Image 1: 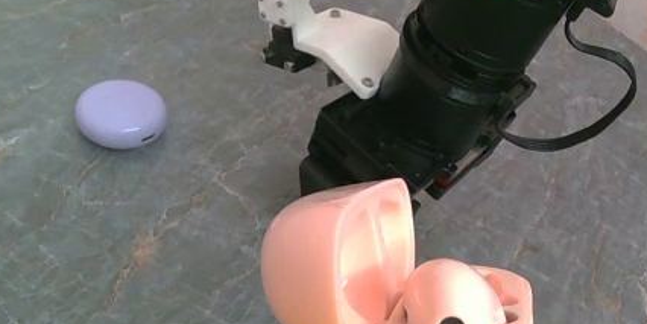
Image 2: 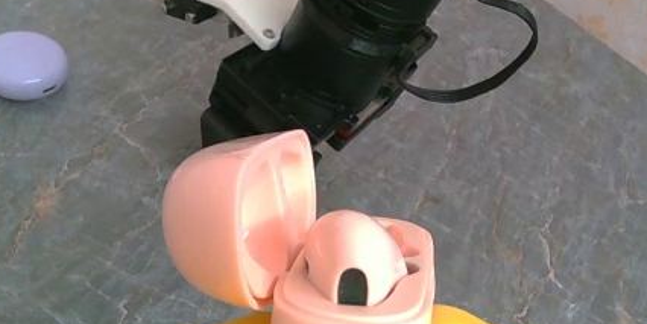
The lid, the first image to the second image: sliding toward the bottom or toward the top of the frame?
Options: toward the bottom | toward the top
toward the top
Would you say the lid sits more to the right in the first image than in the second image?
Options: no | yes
yes
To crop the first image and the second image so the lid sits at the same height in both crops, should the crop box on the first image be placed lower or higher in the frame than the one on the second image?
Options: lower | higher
lower
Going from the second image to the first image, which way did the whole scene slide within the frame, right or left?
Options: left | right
right
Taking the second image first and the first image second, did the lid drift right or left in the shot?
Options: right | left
right
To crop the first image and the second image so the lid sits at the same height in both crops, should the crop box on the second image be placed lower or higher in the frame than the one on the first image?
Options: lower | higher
higher
